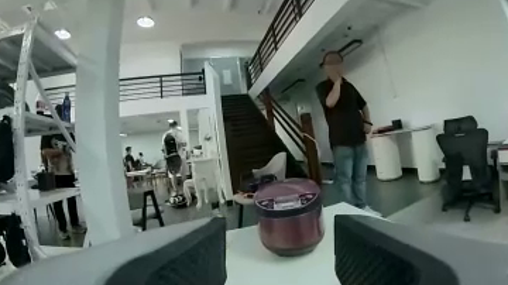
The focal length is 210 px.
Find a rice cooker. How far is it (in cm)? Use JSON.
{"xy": [289, 206], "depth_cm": 63.4}
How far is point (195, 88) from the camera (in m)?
6.56
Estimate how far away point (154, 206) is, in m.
1.47
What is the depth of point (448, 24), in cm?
217.2
